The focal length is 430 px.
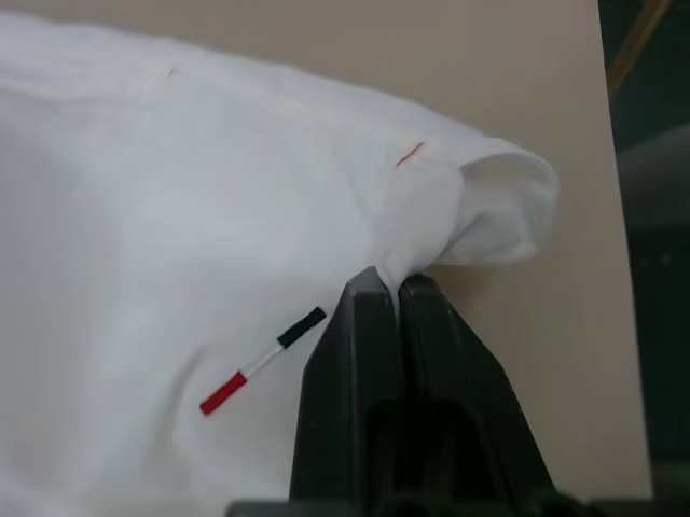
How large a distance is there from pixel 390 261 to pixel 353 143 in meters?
0.058

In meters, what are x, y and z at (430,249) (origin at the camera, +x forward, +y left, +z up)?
(0.087, -0.018, 0.002)

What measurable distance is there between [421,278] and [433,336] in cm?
1.7

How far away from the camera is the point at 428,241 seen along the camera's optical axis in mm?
88

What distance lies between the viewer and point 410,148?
0.117 metres

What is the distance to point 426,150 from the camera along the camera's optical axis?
0.366 feet

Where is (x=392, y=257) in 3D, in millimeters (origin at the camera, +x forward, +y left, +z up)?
(88, -10, 0)

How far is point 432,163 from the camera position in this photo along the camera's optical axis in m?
0.107

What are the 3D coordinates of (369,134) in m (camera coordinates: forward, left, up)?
(0.129, -0.008, 0.038)

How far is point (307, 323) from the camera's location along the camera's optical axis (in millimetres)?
111

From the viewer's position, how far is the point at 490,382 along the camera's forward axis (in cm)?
6.5

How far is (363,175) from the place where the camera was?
4.93 inches

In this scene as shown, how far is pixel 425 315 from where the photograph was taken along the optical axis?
0.072 m

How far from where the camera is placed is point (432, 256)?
0.087 m
